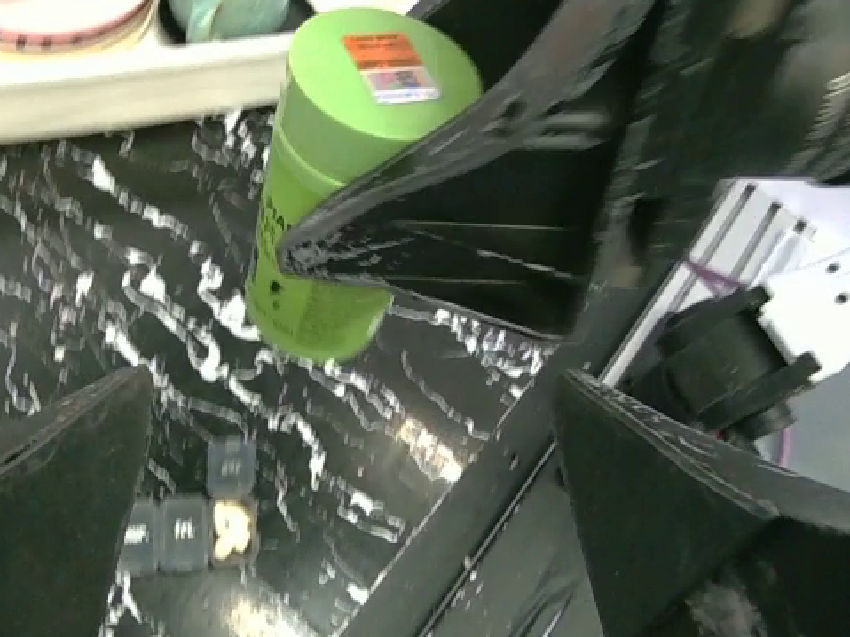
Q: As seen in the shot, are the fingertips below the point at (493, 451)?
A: No.
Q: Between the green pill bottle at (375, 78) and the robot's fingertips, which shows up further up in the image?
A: The green pill bottle at (375, 78) is further up in the image.
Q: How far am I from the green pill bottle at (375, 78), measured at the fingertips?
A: 7 centimetres away.
